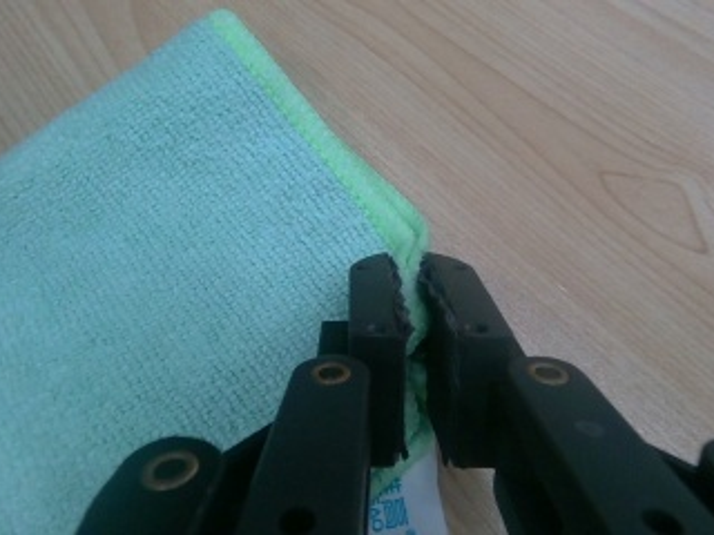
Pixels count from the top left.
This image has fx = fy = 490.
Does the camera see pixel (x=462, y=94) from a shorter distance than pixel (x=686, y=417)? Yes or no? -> No
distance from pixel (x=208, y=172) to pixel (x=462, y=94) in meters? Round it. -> 0.08
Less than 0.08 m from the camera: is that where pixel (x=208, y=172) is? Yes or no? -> No
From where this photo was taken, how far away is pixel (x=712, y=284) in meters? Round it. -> 0.11
